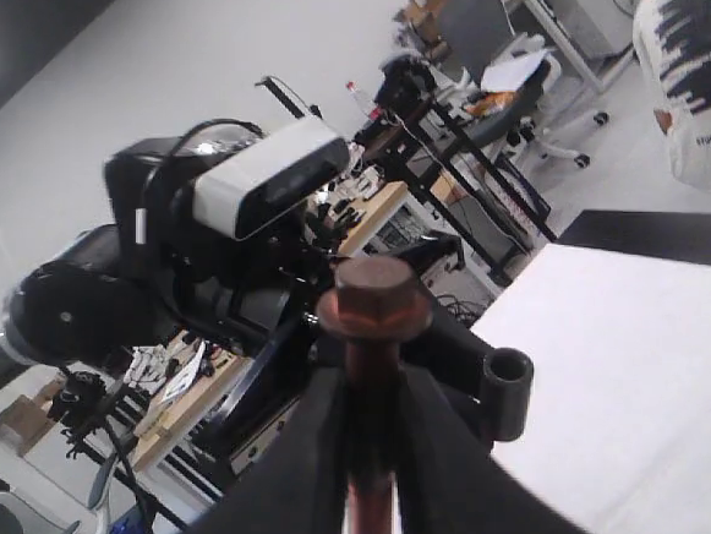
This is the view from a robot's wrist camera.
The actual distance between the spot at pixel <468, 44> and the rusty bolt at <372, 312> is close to 3.44 m.
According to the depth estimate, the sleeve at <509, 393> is 0.22 m from the camera.
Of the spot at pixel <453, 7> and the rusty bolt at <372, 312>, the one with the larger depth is the spot at pixel <453, 7>.
